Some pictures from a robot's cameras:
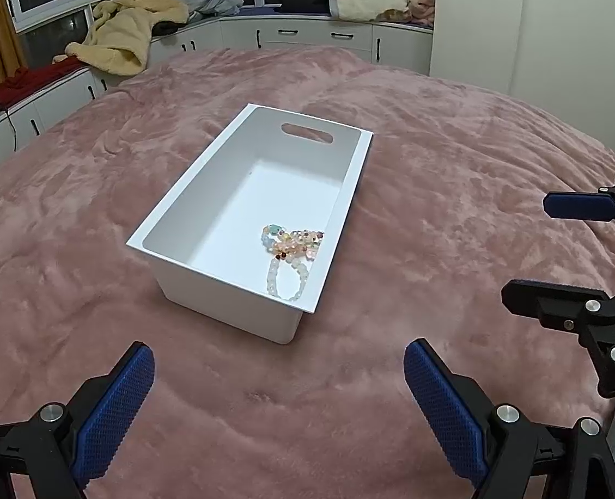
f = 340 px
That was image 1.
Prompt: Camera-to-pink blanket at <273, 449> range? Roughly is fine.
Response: 11 inches

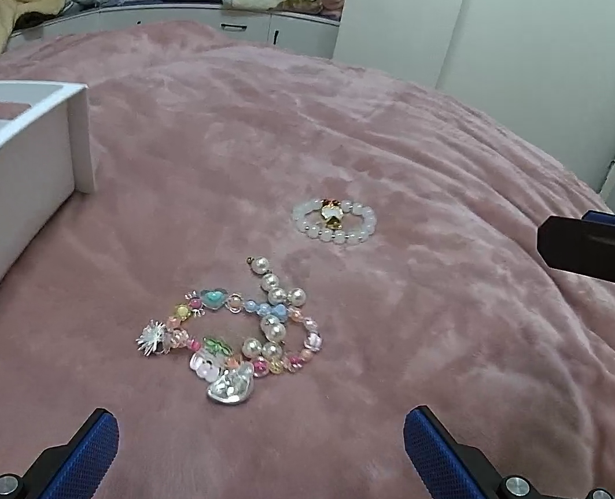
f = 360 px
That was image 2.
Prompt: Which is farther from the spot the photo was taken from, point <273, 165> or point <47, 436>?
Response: point <273, 165>

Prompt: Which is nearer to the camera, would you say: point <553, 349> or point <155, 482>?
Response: point <155, 482>

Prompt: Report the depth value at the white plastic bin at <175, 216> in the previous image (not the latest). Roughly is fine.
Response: 13 inches

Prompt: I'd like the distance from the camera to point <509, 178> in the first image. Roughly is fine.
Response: 21 inches

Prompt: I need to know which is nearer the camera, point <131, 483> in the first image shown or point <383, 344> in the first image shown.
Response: point <131, 483> in the first image shown

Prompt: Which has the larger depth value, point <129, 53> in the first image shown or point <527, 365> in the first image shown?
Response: point <129, 53> in the first image shown

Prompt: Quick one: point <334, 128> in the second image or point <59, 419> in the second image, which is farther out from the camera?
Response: point <334, 128> in the second image

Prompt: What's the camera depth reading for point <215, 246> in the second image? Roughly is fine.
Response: 9 inches

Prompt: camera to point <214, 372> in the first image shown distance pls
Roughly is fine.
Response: 12 inches

